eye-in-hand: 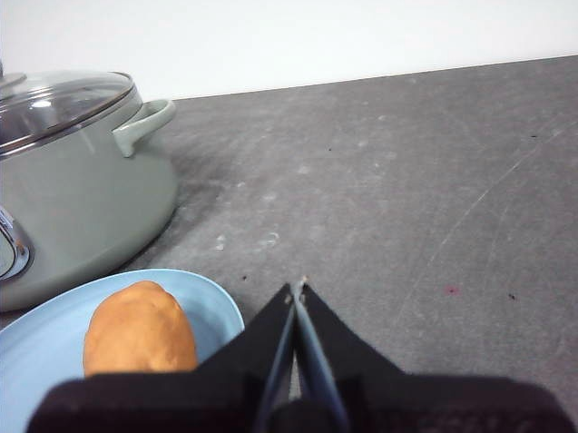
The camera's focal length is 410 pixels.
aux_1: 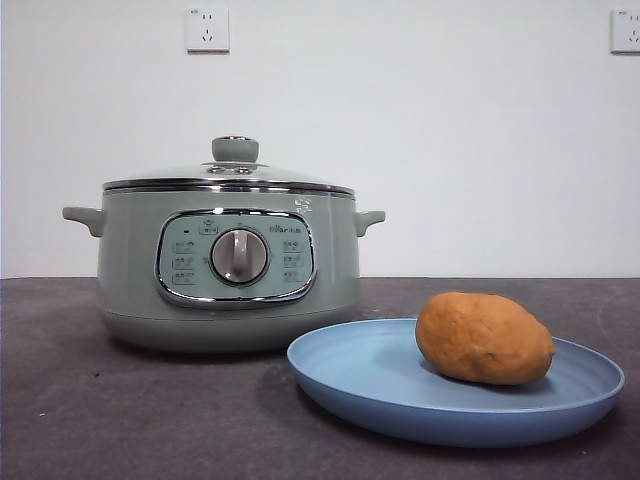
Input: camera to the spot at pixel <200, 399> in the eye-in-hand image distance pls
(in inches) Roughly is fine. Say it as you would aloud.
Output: two inches
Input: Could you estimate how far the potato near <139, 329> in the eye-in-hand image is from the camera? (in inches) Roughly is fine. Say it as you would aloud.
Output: nine inches
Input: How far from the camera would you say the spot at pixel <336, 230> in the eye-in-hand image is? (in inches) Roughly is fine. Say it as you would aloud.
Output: fourteen inches
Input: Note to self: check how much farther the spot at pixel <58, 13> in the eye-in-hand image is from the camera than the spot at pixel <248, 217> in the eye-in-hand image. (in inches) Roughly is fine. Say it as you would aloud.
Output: fifteen inches
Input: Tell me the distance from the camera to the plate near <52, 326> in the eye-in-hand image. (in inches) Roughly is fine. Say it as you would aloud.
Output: twelve inches
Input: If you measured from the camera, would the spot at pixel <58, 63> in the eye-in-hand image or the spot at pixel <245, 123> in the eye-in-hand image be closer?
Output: the spot at pixel <245, 123> in the eye-in-hand image
